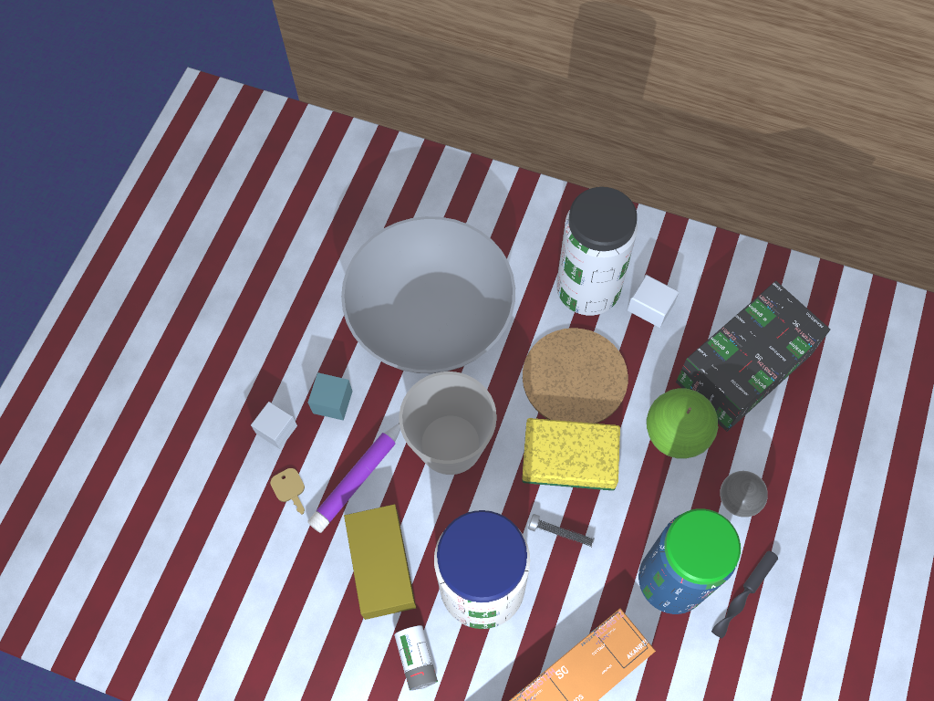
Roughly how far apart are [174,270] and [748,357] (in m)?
0.591

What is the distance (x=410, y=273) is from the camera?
1062 mm

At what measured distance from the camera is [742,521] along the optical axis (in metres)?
0.961

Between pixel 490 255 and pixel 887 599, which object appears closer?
pixel 887 599

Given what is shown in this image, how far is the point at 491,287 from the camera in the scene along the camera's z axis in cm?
103.9

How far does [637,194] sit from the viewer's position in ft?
4.799

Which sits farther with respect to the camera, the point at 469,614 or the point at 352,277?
the point at 352,277

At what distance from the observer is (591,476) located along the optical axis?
0.955 m

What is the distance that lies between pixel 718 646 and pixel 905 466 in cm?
25.6

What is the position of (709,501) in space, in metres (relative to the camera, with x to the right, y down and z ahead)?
(0.230, 0.143, 0.970)

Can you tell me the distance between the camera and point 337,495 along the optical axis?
961 millimetres

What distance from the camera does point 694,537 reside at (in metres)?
0.806

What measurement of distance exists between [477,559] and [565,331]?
0.306 metres

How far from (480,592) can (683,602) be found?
188 millimetres

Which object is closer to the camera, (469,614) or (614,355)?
(469,614)

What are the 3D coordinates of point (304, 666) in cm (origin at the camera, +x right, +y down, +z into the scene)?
(-14.6, 28.3, 91.6)

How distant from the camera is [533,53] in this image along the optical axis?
4.165 feet
